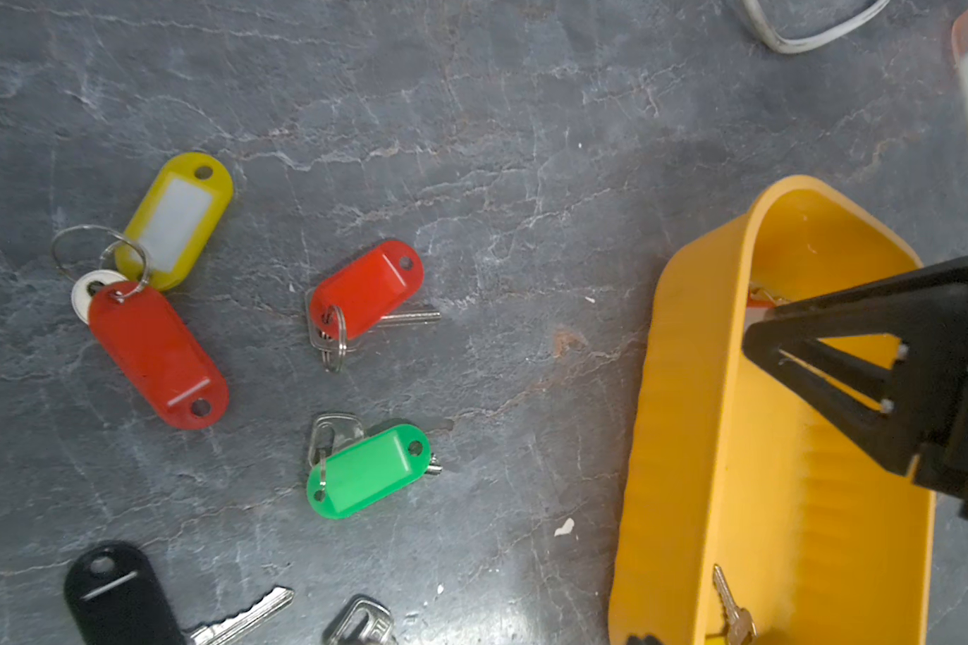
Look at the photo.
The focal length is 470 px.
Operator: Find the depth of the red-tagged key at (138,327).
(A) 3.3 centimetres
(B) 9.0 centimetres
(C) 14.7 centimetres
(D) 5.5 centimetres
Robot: (C)
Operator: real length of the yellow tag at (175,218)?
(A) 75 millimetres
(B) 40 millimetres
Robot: (B)
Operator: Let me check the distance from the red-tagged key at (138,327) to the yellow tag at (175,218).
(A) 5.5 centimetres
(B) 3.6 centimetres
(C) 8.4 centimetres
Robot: (B)
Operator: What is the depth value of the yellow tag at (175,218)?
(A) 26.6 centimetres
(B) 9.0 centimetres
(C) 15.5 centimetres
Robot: (C)
